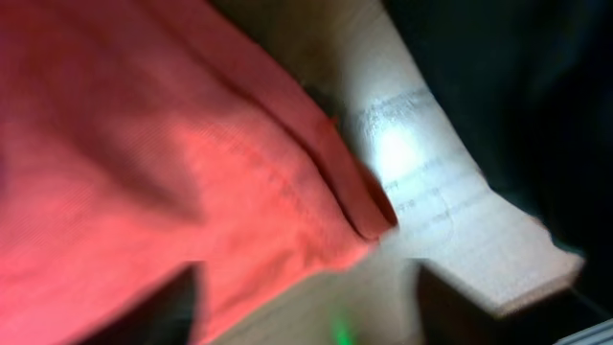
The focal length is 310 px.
depth from camera for pixel (523, 211)
Roughly is fine. Answer: Somewhere near 0.12m.
Can you tell how far pixel (283, 204) is from the camera? Roughly is fine. Answer: About 0.11m from the camera.
i need the depth for pixel (500, 172)
Roughly is fine. Answer: Maybe 0.10m.
For my depth test, please say which of pixel (550, 192) and pixel (342, 326) is the farther object. Answer: I think pixel (342, 326).
Estimate the distance between the camera and pixel (496, 154). Roughly is fine. Answer: The depth is 0.10m.
